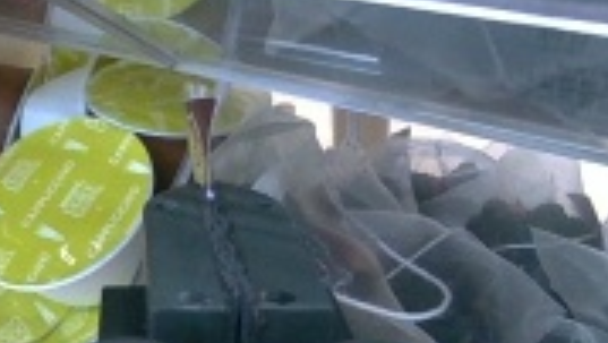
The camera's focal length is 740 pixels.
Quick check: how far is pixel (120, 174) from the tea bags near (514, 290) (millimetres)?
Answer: Approximately 94 mm.
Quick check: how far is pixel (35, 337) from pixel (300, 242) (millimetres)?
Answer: Approximately 121 mm.
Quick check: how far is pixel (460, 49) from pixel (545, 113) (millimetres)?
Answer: Approximately 18 mm.
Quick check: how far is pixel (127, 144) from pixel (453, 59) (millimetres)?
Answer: Approximately 93 mm.
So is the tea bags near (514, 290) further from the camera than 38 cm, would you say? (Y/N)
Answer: N.
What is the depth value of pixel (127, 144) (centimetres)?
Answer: Roughly 18.9 cm from the viewpoint.
